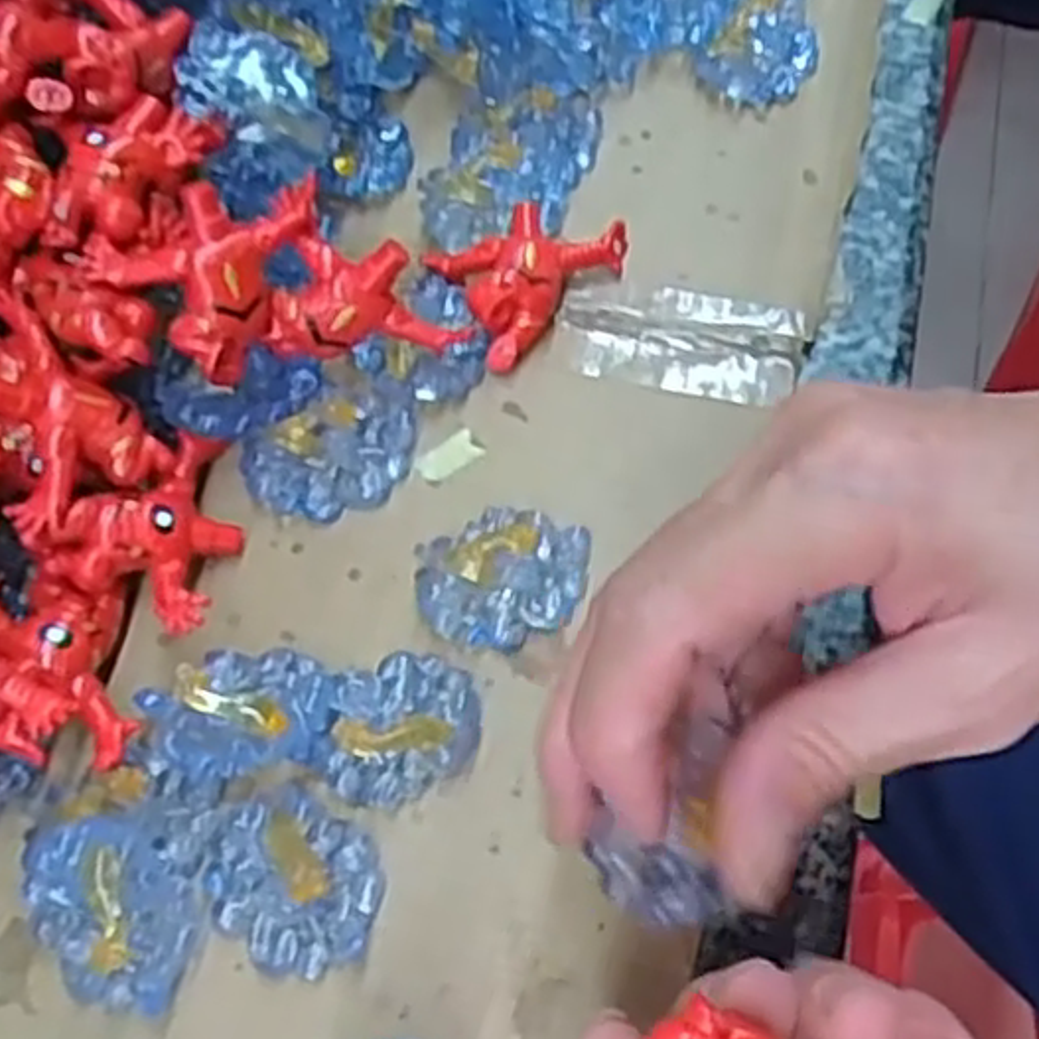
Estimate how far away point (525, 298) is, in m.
0.300
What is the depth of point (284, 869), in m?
0.242
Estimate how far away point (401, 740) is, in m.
0.256
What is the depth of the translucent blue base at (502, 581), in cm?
27.9
